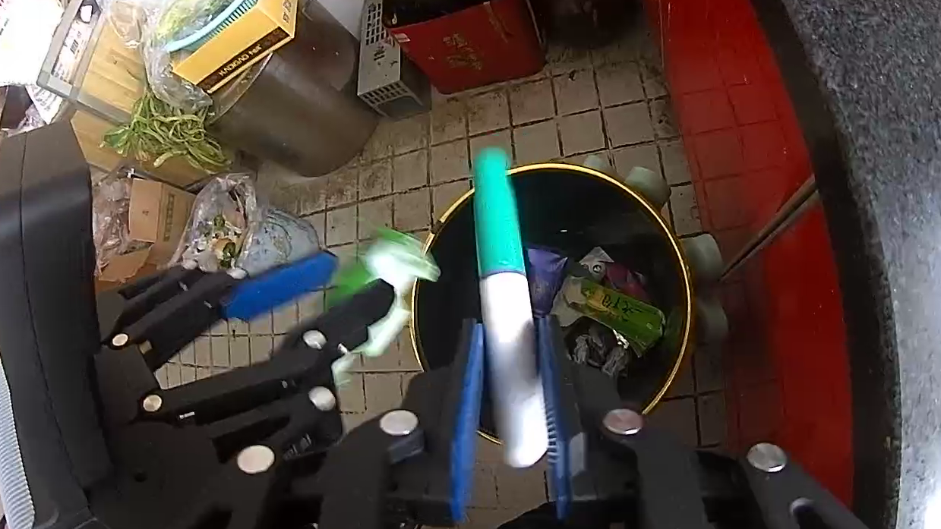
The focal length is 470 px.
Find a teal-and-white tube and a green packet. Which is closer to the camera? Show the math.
Teal-and-white tube: pixel (517, 395), depth ~ 12.0 cm
Green packet: pixel (601, 303), depth ~ 54.9 cm
Depths: 12.0 < 54.9
Closer to the camera: teal-and-white tube
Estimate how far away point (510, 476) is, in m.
0.816
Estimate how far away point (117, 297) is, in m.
0.141
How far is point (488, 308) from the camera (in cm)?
13.2
